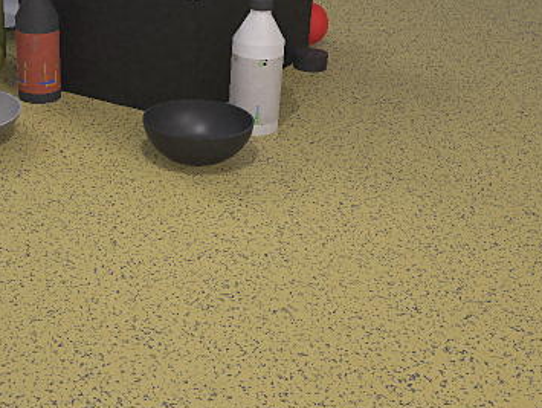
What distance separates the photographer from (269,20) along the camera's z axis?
1.10 meters

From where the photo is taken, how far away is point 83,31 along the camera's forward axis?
1194mm

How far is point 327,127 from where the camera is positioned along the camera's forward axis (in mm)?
1193

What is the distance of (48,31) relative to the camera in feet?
3.80

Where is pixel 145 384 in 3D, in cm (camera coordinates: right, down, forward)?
(-9.7, 14.0, 67.0)

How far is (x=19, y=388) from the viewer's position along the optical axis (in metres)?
0.65

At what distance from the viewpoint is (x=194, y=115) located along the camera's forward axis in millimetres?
1111

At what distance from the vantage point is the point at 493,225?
3.161 ft

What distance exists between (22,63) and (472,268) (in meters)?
0.67

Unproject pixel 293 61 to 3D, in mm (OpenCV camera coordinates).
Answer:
(38, -234, 1425)

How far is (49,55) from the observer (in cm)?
117.5

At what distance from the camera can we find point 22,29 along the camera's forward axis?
1152 mm

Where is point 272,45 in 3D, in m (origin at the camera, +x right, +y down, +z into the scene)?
(0.002, -0.202, 1.098)
